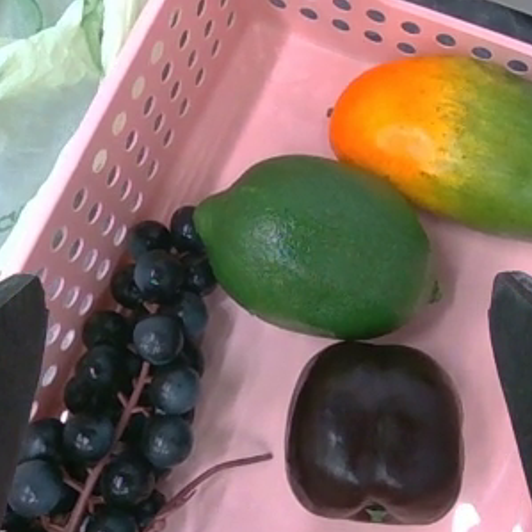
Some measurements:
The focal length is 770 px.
[request] Printed on a clear overhead transparency and flipped over, which side of the dark brown round fruit at pixel column 374, row 431 would the mango show up on, right or left? Format: JSON
[reply] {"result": "left"}
[request] To narrow the gap between the mango and the dark brown round fruit at pixel column 374, row 431 by nudging only the dark brown round fruit at pixel column 374, row 431, which side of the dark brown round fruit at pixel column 374, row 431 do you touch, right or left, in the camera's view? Format: JSON
[reply] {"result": "left"}
